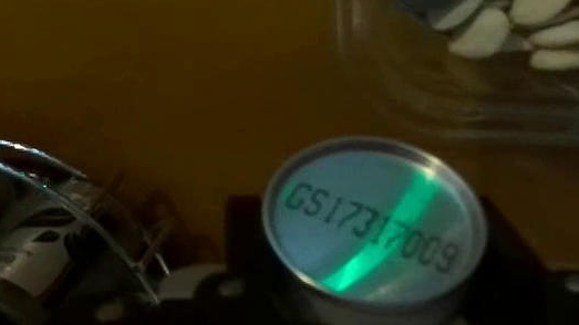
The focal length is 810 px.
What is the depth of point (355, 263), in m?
0.138
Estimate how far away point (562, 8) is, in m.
0.201
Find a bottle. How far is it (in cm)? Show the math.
Position in the image: (374, 221)
Opposite edges: (263, 235), (459, 310)
Size in the image = √((459 − 263)² + (310 − 235)²) = 210 px
Actual size ≈ 3.6 cm
Depth = focal length × actual size ÷ size in the image = 810 × 3.6 ÷ 210 = 13.9 cm
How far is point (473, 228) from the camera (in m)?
0.143
